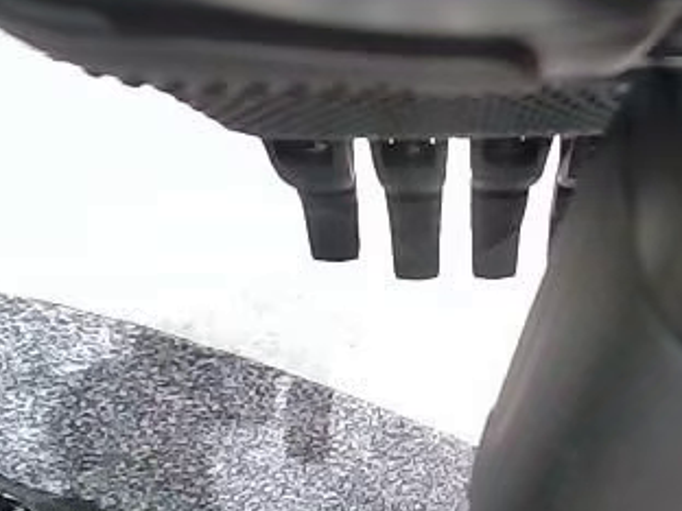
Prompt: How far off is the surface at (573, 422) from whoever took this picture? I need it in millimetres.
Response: 58 millimeters.

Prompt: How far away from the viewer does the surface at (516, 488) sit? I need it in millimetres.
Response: 66 millimeters.

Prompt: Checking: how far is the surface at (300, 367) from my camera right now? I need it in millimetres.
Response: 532 millimeters.

